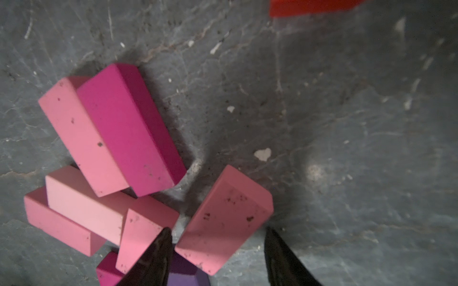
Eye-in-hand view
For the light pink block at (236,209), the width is 3.0cm.
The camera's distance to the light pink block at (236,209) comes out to 8.1cm.
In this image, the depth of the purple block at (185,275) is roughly 10.7cm.
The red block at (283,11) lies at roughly 5.8cm from the camera.
